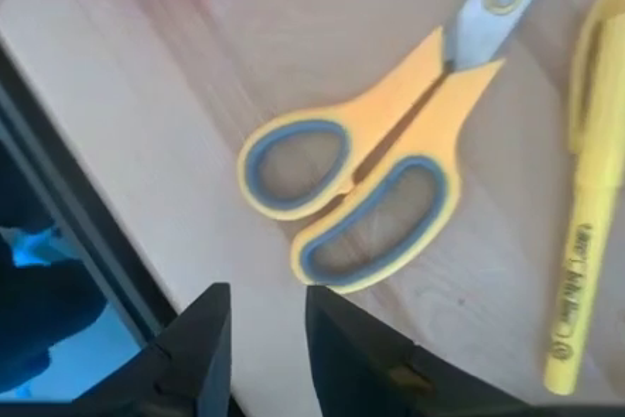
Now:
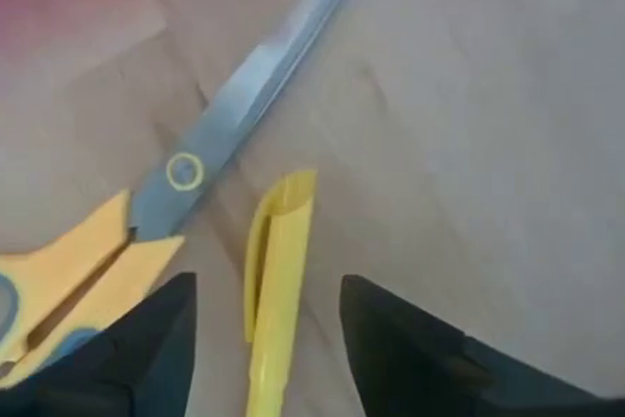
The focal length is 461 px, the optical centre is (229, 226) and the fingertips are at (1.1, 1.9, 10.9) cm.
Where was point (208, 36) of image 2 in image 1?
out of view
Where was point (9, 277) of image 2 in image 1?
[336, 121]
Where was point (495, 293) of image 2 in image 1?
out of view
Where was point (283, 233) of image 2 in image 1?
[623, 34]
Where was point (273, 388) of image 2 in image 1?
[607, 189]
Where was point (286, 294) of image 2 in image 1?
out of view
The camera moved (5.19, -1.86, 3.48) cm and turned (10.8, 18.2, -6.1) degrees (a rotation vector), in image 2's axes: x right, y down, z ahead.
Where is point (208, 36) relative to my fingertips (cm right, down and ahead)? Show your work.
Match in image 1: out of view, so can't triangulate
Depth by eye ≈ 13.4 cm
Right of the camera = (x - centre x) · depth / focal length = (208 - 229) · 13.4 / 461 = -0.6 cm
Down from the camera = (y - centre y) · depth / focal length = (36 - 226) · 13.4 / 461 = -5.5 cm
Offset = (right, down, depth) - fingertips = (-0.6, -5.5, 13.4) - (1.1, 1.9, 10.9) = (-1.7, -7.4, 2.5) cm
Would the fingertips close on that exact spot? no
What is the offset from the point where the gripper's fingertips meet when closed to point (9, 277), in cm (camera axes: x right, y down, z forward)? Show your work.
Match in image 1: (336, 121)
Lens distortion: small
Without the rotation = (336, 121) rotated by (-10.8, -18.2, 6.1) degrees = (192, 215)
Parallax in x = 192 - 9 = 183 px
Pixels from centre = 192 - 229 = -37 px
Depth = (focal length · move right - pixels from centre · move ahead) / parallax = (461 · 5.19 - (-37) · 3.48) / 183 = (2392.59 - (-128.76)) / 183 = 2521.35 / 183 = 13.8 cm
Right of the camera = (x - centre x) · depth / focal length = (9 - 229) · 13.8 / 461 = -6.6 cm
Down from the camera = (y - centre y) · depth / focal length = (277 - 226) · 13.8 / 461 = 1.5 cm
Offset = (right, down, depth) - fingertips = (-6.6, 1.5, 13.8) - (1.1, 1.9, 10.9) = (-7.7, -0.4, 2.9) cm
Would the fingertips close on that exact spot? no
